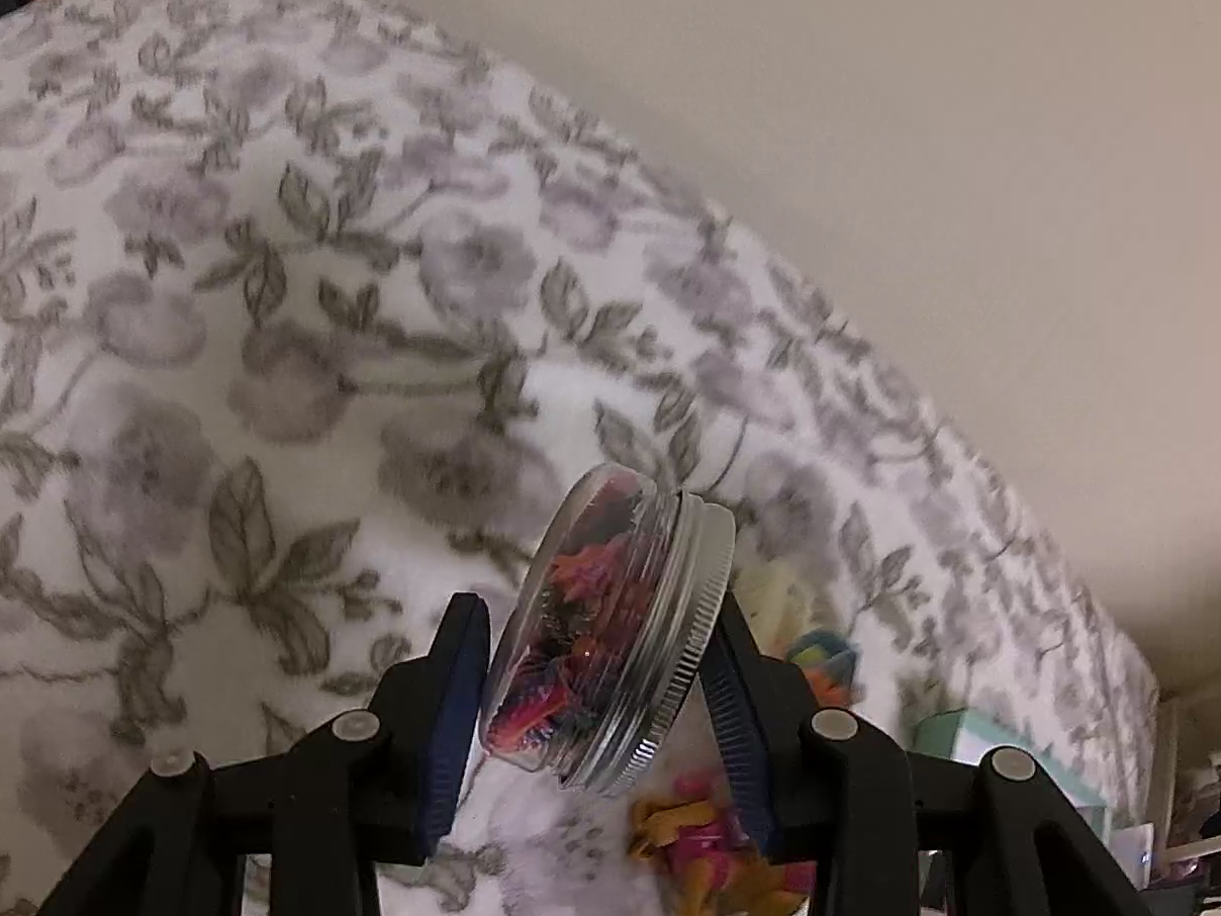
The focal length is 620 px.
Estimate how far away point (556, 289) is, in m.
0.318
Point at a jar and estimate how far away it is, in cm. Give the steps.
Position in the image: (608, 630)
Edges: (519, 594), (698, 668)
Size in pixels = √((698 - 519)² + (668 - 594)²) = 194 px
Actual size ≈ 3.5 cm
Distance from the camera = focal length × actual size / size in pixels = 620 × 3.5 / 194 = 11.2 cm
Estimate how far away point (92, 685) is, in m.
0.151
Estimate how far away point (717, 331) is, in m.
0.354
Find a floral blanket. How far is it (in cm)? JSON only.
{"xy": [221, 314], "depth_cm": 23.4}
